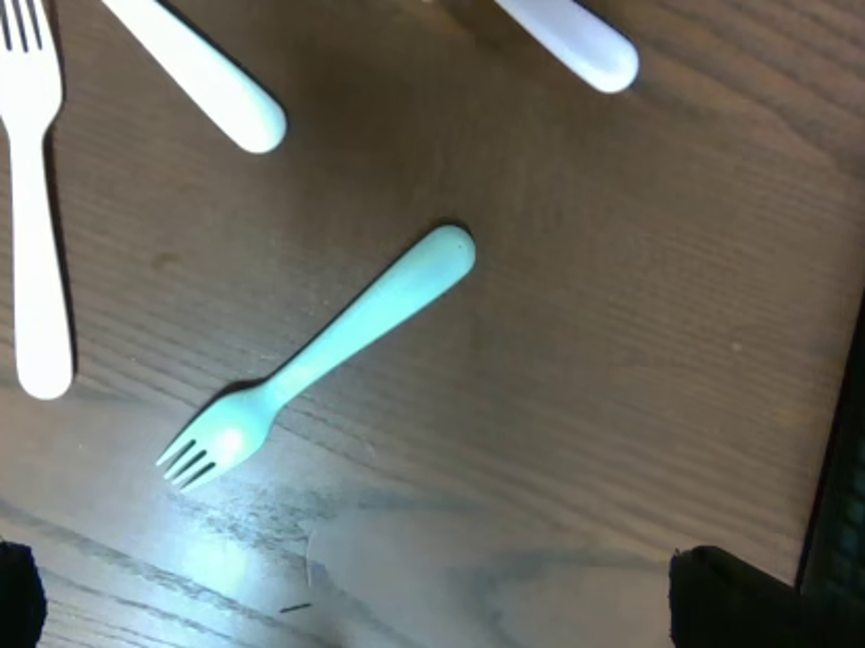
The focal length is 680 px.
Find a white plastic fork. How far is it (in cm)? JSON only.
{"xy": [224, 436], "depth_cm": 27.3}
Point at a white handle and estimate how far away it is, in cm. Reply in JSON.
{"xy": [246, 113], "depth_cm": 26.9}
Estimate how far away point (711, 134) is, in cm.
27.8
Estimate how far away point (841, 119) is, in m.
0.279
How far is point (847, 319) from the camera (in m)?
0.288
